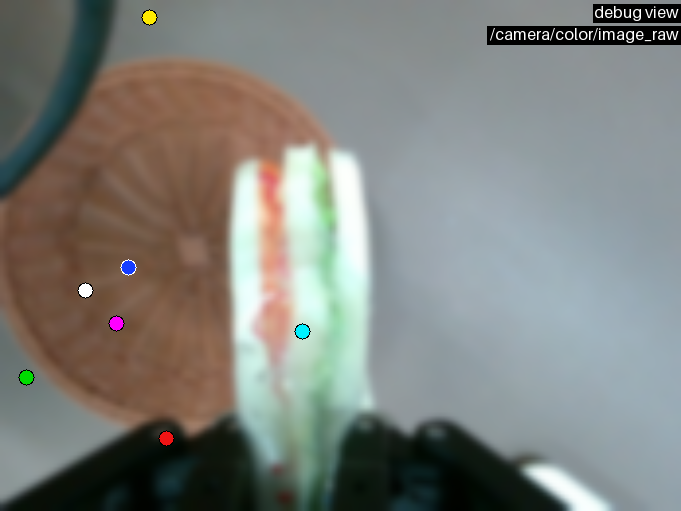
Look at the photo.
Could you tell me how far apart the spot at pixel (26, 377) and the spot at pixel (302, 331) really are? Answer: Estimated: 0.39 metres.
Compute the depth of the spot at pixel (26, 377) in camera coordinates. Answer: I'd say 0.38 metres.
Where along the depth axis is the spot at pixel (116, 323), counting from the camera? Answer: The spot at pixel (116, 323) sits about 0.36 metres away.
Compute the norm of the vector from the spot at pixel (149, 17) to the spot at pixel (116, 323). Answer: My estimate is 0.26 metres.
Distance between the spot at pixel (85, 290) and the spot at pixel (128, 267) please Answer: Close to 0.04 metres.
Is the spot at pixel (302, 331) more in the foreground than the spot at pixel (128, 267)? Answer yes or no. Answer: yes
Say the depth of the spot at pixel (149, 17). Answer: 0.35 metres, roughly.
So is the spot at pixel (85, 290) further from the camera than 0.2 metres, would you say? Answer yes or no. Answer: yes
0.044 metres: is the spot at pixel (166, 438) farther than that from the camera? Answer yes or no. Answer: yes
